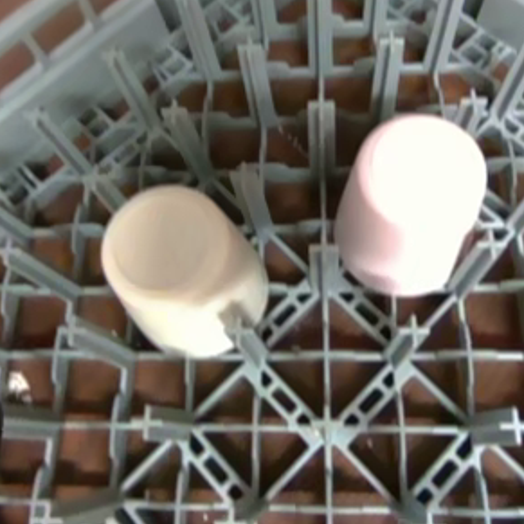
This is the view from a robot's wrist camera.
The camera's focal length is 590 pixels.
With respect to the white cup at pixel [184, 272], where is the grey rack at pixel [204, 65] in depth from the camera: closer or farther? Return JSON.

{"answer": "farther"}

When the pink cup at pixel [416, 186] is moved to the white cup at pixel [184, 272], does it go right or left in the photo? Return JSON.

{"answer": "left"}

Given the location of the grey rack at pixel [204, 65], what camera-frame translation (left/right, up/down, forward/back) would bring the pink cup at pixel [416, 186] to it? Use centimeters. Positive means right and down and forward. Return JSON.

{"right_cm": -10.8, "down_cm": -8.3, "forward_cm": 13.2}

